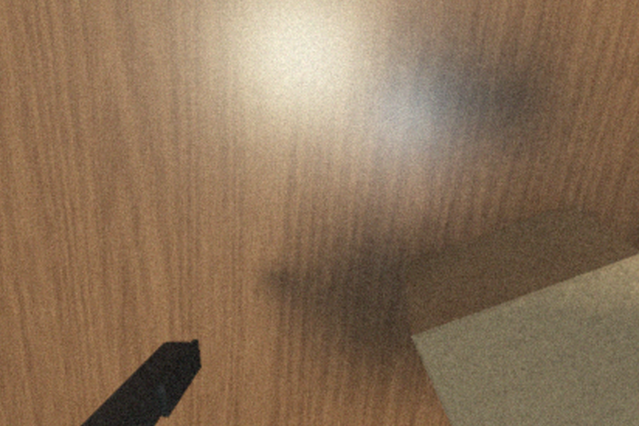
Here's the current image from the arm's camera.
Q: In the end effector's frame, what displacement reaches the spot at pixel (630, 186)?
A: right 2.9 inches; up 1.2 inches; forward 2.2 inches
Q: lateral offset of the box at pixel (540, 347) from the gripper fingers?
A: right 1.2 inches
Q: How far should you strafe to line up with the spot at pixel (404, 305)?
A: left 0.1 inches
